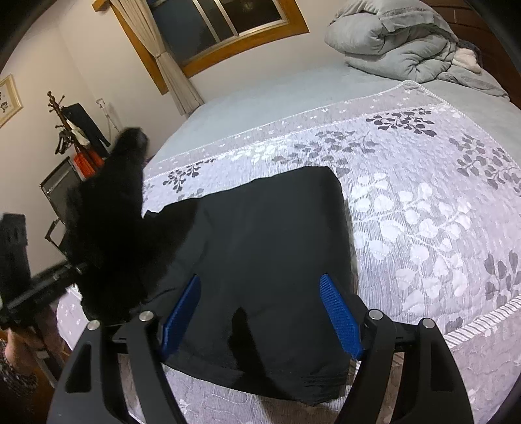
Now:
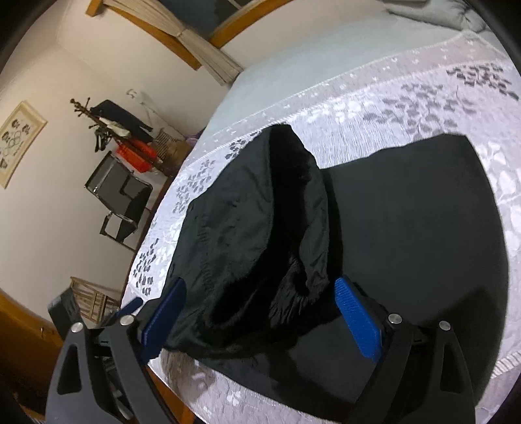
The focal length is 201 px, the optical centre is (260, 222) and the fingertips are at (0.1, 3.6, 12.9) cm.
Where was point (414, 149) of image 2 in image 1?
[280, 178]
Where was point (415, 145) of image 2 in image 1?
[281, 175]
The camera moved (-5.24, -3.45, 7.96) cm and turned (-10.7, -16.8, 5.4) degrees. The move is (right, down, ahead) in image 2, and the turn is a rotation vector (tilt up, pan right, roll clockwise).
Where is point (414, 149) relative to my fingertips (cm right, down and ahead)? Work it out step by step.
Same point in image 1: (280, 178)
Lens distortion: too large to triangulate
Depth ≈ 11.2 cm
Right of the camera ≈ 11.8 cm
Down from the camera ≈ -5.6 cm
Offset = (right, down, depth) - fingertips = (11.8, -5.6, 11.2) - (0.1, 3.6, 12.9) = (11.7, -9.2, -1.7) cm
Between the fingers? no
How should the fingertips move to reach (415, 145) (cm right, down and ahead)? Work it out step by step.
Same point in image 1: (281, 175)
Lens distortion: too large to triangulate
Depth ≈ 11.2 cm
Right of the camera ≈ 12.1 cm
Down from the camera ≈ -6.0 cm
Offset = (right, down, depth) - fingertips = (12.1, -6.0, 11.2) - (0.1, 3.6, 12.9) = (12.0, -9.6, -1.7) cm
Between the fingers? no
